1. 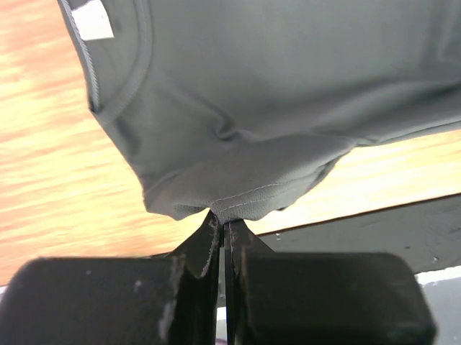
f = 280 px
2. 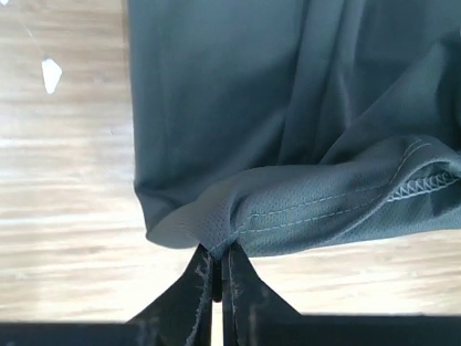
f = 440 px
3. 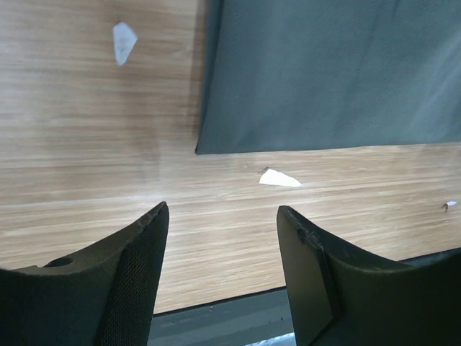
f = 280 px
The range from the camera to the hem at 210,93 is 0.142 m.
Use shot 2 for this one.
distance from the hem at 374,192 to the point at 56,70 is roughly 0.168 m
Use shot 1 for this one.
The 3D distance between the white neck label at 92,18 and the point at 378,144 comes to 0.279 m.
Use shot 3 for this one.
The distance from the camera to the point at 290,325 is 0.350 m.
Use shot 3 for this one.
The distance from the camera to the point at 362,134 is 0.194 m.
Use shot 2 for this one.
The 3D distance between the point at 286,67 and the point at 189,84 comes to 0.057 m.
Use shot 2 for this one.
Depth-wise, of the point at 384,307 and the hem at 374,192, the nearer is the hem at 374,192.
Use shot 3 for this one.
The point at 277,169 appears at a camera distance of 0.188 m.
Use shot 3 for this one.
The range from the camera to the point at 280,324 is 0.341 m.
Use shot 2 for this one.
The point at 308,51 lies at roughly 0.248 m from the camera.
